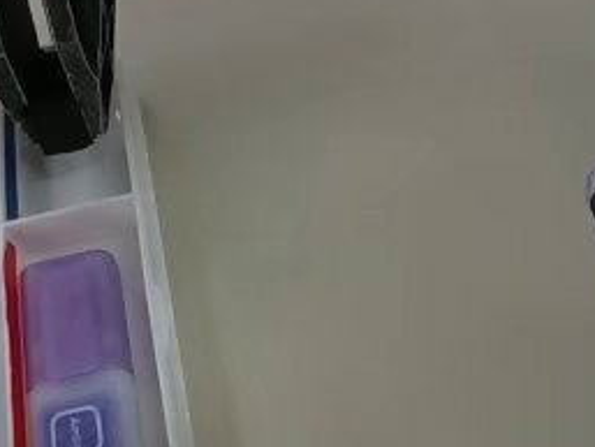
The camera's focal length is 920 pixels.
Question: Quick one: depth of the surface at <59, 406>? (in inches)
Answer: 8.2 in

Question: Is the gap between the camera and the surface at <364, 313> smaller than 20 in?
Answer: yes

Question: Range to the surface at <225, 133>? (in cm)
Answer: 25.9 cm

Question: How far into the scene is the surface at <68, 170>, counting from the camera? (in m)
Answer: 0.255 m

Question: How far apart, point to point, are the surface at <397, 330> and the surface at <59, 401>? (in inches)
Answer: 3.2 in

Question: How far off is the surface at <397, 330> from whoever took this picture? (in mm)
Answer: 227 mm

